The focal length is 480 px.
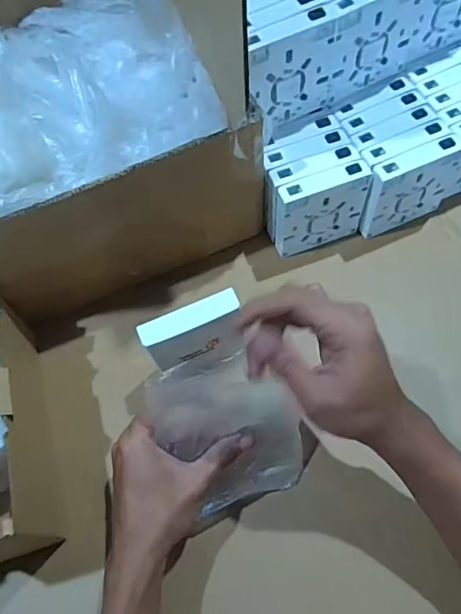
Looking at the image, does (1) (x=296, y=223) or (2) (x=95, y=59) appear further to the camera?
(2) (x=95, y=59)

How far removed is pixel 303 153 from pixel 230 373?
0.225 meters

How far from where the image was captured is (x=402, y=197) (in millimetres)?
490

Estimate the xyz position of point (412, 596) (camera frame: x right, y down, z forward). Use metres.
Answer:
(0.139, 0.222, 0.355)

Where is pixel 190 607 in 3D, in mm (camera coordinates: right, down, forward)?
(-32, 241, 367)

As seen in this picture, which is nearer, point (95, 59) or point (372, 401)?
point (372, 401)

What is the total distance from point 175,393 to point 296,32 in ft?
1.015

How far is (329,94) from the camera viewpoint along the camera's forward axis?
0.487 meters

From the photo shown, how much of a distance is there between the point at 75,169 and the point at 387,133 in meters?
0.288

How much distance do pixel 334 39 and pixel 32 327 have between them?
378 millimetres

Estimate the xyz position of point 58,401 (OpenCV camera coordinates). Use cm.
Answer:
(-16.6, 9.2, 45.6)

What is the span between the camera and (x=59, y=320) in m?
0.489

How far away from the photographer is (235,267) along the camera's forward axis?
520 mm

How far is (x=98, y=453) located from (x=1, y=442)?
105 mm

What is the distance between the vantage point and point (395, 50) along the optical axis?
48.2cm

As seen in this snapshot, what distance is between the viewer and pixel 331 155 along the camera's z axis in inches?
18.45

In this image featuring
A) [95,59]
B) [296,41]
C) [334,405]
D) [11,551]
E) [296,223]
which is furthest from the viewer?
[95,59]

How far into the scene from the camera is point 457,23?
0.505 metres

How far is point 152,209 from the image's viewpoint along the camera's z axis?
0.508 meters

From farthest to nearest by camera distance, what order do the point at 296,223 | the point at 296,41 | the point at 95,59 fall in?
the point at 95,59
the point at 296,223
the point at 296,41

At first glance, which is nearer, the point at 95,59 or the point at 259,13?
the point at 259,13

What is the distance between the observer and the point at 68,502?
0.413m

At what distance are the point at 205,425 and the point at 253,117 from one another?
0.809ft
